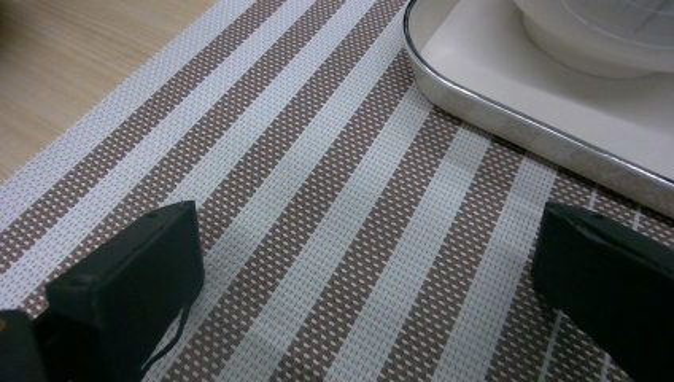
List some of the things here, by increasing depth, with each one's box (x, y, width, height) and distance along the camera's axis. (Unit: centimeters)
striped placemat: [0, 0, 674, 380]; 10.3 cm
white tray: [404, 0, 270, 216]; 13.2 cm

